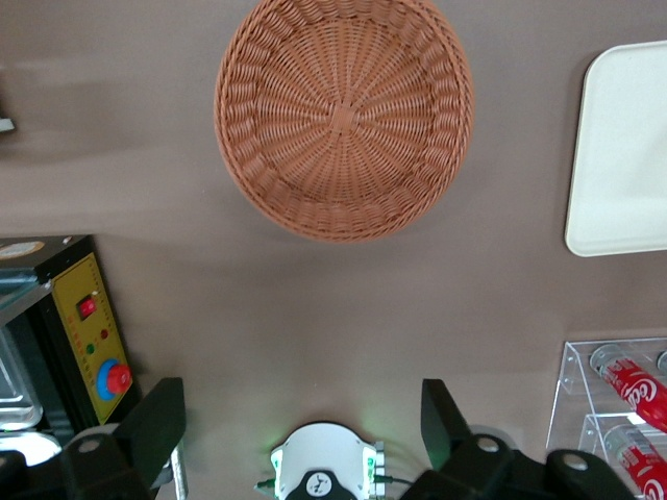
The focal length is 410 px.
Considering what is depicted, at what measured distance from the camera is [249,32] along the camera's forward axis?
426mm

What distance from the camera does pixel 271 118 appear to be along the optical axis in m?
0.50

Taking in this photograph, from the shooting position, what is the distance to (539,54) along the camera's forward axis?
1.574ft

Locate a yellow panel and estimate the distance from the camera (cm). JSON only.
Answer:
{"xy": [97, 338], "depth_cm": 56.7}

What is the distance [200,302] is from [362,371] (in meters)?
0.28

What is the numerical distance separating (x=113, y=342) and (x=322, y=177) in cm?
40.0

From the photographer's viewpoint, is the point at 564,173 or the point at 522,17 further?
the point at 564,173

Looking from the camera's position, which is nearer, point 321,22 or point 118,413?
point 321,22

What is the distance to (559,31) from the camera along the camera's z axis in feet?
1.54

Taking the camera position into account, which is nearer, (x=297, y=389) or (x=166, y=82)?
(x=166, y=82)

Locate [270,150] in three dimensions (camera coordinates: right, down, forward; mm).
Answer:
(-84, -134, 514)

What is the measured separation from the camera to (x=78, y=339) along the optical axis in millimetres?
527

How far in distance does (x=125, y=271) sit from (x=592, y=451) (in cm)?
81.9

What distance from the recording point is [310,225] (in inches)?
20.35

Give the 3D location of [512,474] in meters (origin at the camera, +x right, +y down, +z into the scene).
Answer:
(0.043, 0.053, 0.098)

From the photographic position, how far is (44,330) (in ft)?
1.58

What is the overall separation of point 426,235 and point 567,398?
0.39 m

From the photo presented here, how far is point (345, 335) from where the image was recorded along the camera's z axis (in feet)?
2.08
